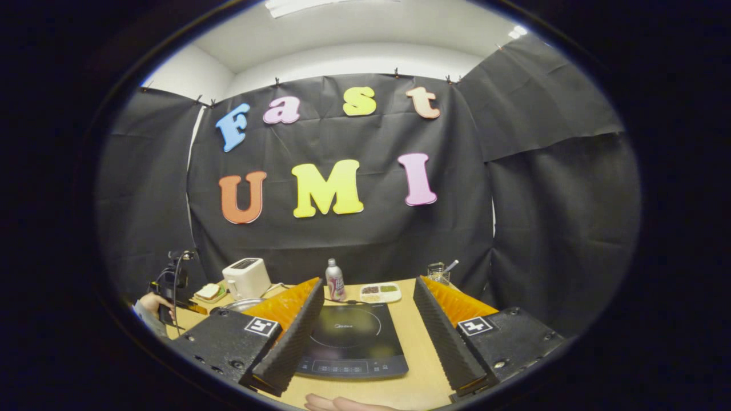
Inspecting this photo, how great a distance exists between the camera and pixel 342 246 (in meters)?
0.803

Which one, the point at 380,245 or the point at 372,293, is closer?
the point at 372,293

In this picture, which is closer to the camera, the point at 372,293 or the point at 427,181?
the point at 372,293

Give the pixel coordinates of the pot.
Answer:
(243, 303)

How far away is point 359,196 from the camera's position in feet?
2.683

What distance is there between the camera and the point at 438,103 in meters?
0.840

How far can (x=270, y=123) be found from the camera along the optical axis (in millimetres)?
796

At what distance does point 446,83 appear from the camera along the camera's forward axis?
0.856 meters

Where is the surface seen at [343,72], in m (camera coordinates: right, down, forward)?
(-0.155, -1.021, 0.876)

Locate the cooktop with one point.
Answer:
(352, 339)

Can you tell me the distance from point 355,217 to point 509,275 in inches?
31.98

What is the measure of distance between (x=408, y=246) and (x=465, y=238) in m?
0.289

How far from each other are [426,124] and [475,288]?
1.014 m

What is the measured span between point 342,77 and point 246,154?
78.8cm

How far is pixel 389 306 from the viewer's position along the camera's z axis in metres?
0.494

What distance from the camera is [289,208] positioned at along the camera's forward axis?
82.4 centimetres

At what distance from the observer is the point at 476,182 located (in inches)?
31.12

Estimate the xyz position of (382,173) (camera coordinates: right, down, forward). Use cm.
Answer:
(7.2, -18.8, 82.5)
